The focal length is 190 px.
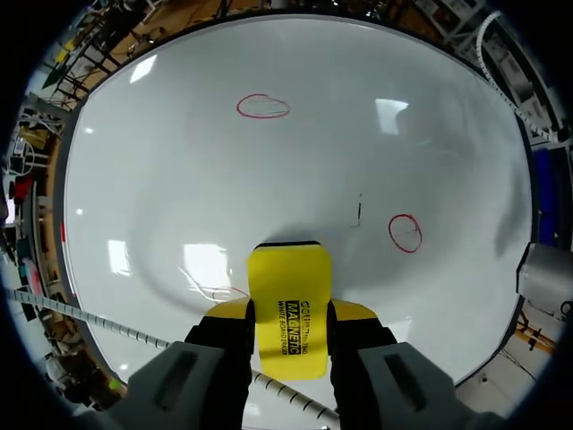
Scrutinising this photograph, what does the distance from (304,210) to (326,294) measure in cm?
6.1

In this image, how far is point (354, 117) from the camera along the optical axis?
13.1cm

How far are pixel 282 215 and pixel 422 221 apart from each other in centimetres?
11.7

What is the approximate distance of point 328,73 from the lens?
129 millimetres

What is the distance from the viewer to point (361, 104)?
130 mm

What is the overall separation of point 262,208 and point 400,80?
0.613 feet

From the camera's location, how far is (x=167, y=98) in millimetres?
132

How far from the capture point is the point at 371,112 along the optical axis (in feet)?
0.43

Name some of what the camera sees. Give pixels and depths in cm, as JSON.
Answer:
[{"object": "eraser", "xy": [288, 278], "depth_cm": 9.7}]

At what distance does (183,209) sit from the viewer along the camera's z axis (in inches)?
5.33

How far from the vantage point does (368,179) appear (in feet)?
0.43

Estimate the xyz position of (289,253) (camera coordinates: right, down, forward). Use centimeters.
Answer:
(-0.1, 1.8, 9.8)

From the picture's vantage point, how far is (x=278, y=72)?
0.13 metres

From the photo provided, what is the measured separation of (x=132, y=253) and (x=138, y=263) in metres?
0.01

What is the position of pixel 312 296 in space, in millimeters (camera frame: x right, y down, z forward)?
(12, 42, 95)
